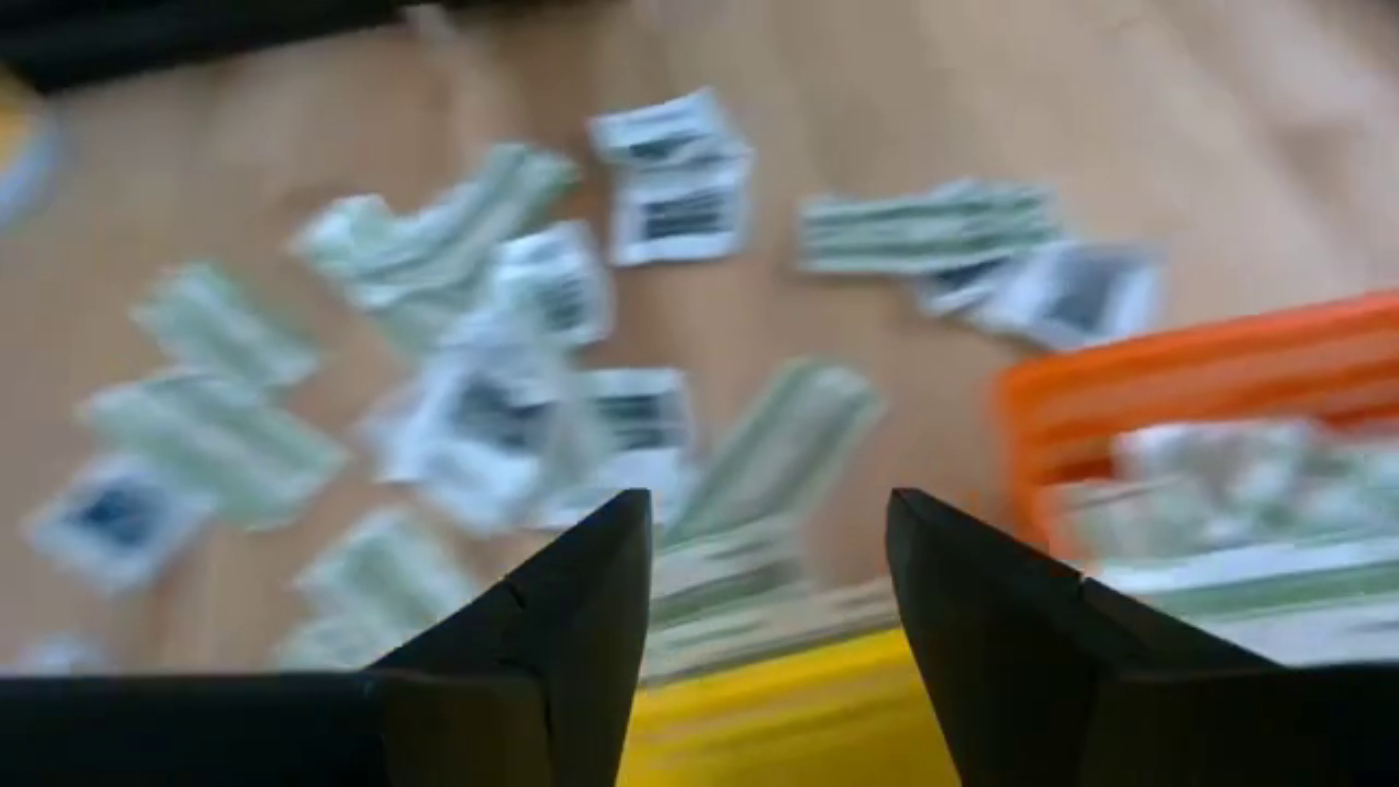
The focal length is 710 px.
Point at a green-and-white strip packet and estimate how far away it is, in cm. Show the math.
Position in the image: (230, 447)
Edges: (186, 481), (244, 389)
Size in the image = sqrt((244 - 186)^2 + (481 - 389)^2) = 109 px
Real size: about 3.7 cm
Depth = focal length * real size / size in the image = 710 * 3.7 / 109 = 24.1 cm
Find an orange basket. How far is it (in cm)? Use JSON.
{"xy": [1299, 361], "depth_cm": 17.8}
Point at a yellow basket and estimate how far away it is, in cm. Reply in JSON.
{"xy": [696, 739], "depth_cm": 14.7}
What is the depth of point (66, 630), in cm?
22.5
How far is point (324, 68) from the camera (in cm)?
36.1
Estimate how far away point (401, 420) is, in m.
0.245
